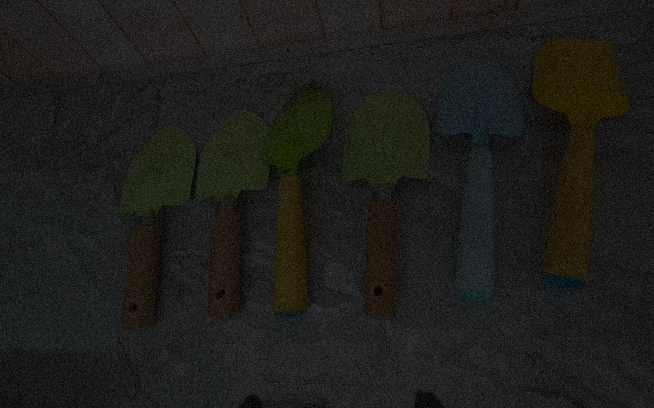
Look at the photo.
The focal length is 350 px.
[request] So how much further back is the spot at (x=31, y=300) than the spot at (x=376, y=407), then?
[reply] 9.7 centimeters.
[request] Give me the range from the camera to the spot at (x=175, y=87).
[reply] 39.0 centimeters.
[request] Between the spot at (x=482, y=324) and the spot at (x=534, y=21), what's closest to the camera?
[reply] The spot at (x=482, y=324).
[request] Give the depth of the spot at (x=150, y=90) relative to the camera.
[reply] 39.7 centimeters.
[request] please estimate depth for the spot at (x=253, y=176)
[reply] 30.8 centimeters.
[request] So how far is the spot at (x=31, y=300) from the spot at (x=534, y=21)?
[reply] 53.3 centimeters.
